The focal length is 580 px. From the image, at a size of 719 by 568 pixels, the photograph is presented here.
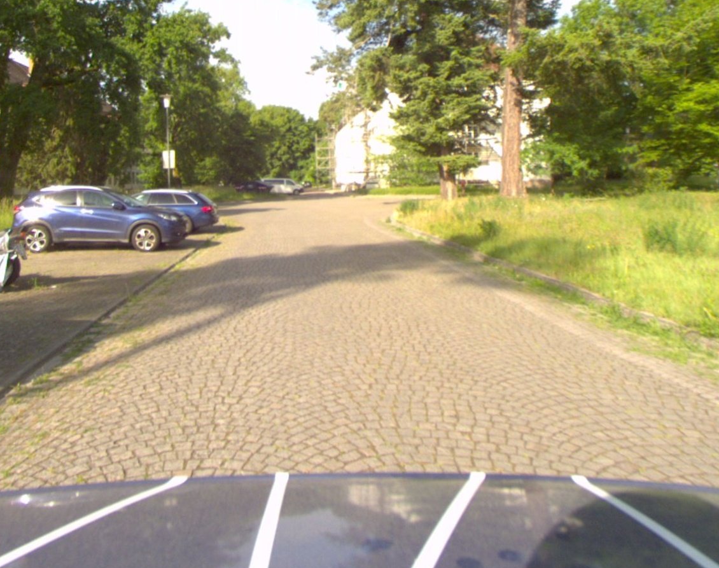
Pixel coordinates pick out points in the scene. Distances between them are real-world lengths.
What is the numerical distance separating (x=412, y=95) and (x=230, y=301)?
2025 centimetres

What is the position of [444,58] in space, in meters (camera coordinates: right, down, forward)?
(3.66, -10.03, 25.20)

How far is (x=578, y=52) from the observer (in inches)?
796

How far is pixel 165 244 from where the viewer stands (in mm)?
13299

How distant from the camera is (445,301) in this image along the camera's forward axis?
325 inches

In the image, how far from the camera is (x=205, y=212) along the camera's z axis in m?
17.7

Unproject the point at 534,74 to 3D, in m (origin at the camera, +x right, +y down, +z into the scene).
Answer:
(6.87, -8.46, 23.33)

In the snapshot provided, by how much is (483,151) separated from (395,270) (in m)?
53.3

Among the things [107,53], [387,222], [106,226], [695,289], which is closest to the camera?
[695,289]

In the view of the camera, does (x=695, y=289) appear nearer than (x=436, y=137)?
Yes

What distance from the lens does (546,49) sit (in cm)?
2090

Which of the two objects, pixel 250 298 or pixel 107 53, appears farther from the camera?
pixel 107 53

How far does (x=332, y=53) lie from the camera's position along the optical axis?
29046 millimetres

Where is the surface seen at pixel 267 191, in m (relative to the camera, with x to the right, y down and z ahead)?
(-8.74, -8.44, 52.27)

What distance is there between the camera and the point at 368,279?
9.70 meters

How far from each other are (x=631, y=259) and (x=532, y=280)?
172cm

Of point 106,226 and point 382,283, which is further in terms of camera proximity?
point 106,226

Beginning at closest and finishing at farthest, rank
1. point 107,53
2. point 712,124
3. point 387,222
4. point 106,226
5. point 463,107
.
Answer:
point 106,226
point 387,222
point 463,107
point 107,53
point 712,124

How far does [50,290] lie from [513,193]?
20956 millimetres

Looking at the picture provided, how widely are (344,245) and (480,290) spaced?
19.5ft

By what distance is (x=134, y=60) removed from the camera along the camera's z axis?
29.5 metres

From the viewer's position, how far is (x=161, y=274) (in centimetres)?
1078

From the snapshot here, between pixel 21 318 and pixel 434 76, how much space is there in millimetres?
22022
